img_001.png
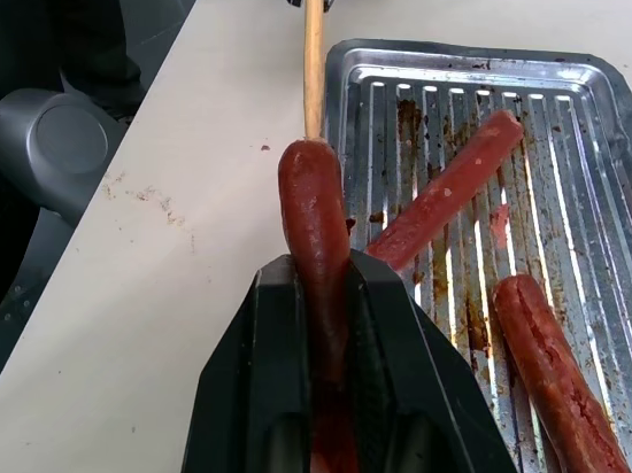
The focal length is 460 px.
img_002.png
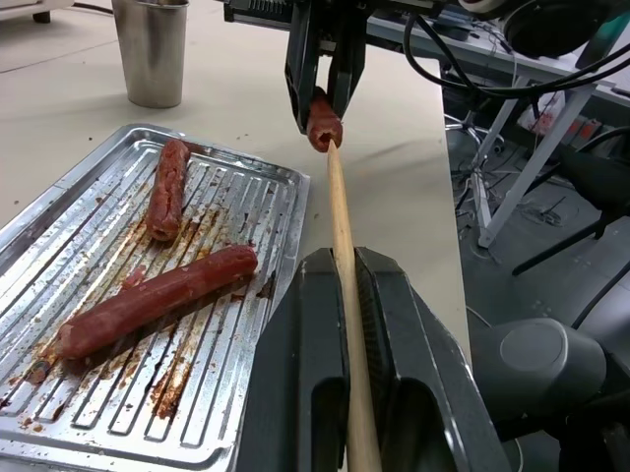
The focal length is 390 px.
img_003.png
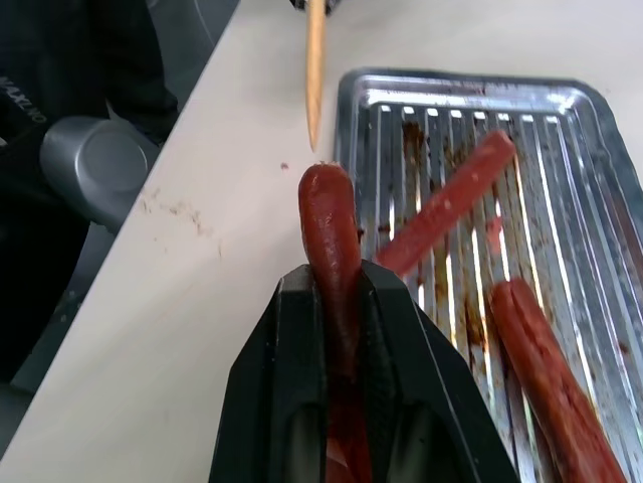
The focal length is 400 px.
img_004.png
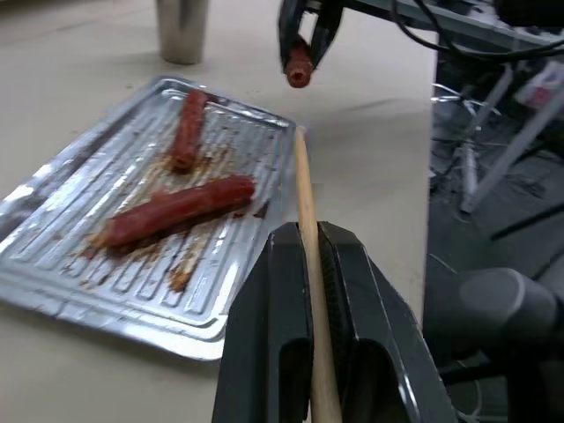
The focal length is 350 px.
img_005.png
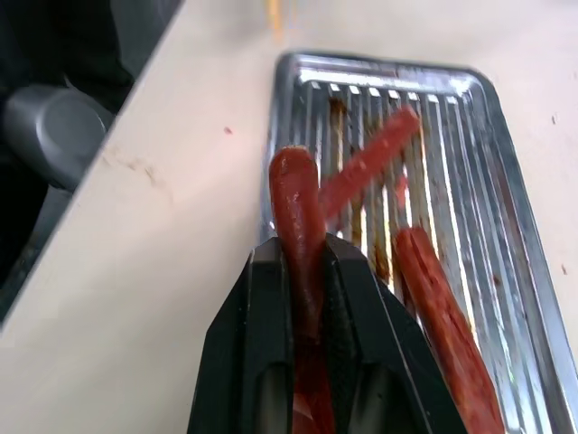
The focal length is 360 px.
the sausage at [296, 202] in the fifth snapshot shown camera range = 3.3 in.
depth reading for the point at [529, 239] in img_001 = 7.2 in.
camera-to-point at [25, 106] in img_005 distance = 12.4 in.
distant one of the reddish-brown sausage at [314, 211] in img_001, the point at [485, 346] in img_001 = The point at [485, 346] in img_001.
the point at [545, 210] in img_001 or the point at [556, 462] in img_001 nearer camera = The point at [556, 462] in img_001.
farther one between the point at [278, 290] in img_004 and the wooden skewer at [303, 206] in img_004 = The wooden skewer at [303, 206] in img_004.
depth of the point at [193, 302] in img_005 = 6.5 in.
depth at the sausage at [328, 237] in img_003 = 3.4 in.
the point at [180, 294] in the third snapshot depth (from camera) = 6.7 in.
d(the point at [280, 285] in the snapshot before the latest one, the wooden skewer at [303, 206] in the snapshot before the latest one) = 1.7 in.
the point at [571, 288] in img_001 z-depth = 6.9 in.
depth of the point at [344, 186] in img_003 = 3.5 in.
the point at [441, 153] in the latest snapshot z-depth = 8.2 in.
